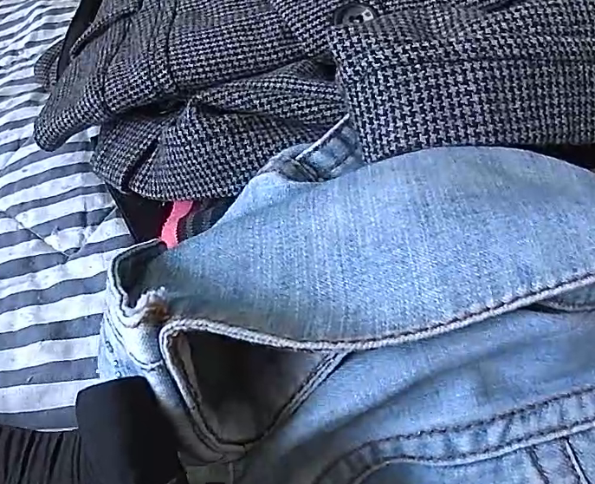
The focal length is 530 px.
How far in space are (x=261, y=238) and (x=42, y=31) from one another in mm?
398

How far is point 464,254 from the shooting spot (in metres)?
0.11

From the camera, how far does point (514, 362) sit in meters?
0.10

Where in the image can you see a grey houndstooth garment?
(397,13)

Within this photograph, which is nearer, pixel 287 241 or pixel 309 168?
pixel 287 241

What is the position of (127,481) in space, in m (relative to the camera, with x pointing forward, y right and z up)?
(0.091, -0.032, -0.045)

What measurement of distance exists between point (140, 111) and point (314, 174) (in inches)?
4.51

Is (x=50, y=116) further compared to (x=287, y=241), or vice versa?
(x=50, y=116)

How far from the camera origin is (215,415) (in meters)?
0.11

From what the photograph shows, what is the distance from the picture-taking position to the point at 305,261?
0.12 metres

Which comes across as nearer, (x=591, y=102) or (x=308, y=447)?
(x=308, y=447)

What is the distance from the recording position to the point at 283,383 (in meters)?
0.11

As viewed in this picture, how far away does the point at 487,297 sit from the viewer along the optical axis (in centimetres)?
10.1

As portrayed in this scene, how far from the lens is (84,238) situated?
0.834ft

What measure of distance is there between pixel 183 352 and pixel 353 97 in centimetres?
8.6

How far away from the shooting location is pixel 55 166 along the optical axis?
289mm

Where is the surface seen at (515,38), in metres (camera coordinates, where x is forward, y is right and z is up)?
(0.137, 0.064, 0.060)
